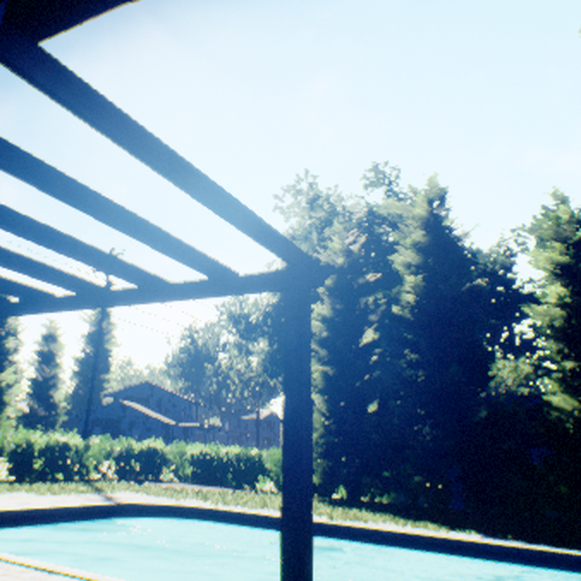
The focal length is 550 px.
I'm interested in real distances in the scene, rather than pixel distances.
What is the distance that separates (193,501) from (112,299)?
16.6 metres

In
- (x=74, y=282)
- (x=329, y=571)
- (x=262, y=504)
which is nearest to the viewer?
(x=74, y=282)

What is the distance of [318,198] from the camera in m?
41.9

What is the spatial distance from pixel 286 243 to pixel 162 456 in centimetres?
2964

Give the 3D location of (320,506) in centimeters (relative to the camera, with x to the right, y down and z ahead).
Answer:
(88, 747, 2140)

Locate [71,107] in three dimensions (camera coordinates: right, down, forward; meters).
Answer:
(-0.98, -0.82, 2.26)

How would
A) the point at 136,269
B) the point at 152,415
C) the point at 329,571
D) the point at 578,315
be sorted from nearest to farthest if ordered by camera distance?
1. the point at 136,269
2. the point at 329,571
3. the point at 578,315
4. the point at 152,415

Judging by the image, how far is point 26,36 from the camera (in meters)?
2.02

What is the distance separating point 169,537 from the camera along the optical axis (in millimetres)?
18073

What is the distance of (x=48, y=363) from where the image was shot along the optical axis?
69.3 meters

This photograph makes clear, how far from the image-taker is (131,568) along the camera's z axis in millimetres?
17417

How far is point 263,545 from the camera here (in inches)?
681

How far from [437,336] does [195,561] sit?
12.9 meters

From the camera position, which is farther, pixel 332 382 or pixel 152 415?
pixel 152 415

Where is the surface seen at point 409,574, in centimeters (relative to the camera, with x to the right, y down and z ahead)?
(284, 695, 1561)

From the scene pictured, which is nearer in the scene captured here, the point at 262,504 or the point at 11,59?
the point at 11,59

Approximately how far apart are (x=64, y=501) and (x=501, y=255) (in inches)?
1678

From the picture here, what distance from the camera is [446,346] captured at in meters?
24.7

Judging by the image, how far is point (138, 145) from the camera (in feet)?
8.72

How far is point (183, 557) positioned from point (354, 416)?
9.43m

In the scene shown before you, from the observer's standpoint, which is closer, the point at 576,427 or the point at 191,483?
the point at 576,427

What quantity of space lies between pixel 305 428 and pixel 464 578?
13067 mm

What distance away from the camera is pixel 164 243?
411 centimetres
